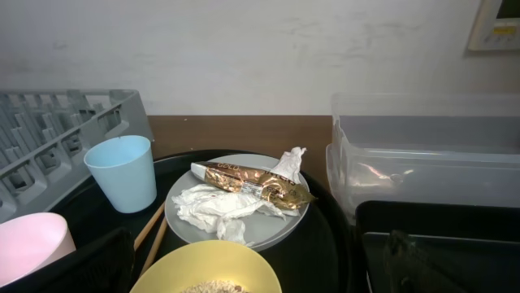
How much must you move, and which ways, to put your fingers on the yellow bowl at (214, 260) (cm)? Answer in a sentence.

The move that takes the tool tip to the yellow bowl, in its own frame, is 4.2 cm to the left, 13.3 cm down and 11.2 cm forward.

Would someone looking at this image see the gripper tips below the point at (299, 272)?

No.

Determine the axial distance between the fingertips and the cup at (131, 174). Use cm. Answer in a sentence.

Along where the gripper points, the separation between its tips and the cup at (131, 174) is 20.1 cm.

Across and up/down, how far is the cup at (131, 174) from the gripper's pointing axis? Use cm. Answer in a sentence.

The sideways and vertical offset from the gripper's axis to the cup at (131, 174) is 15.4 cm to the left and 9.2 cm down.

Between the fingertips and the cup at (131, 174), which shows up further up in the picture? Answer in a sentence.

In the picture, the cup at (131, 174) appears further up.

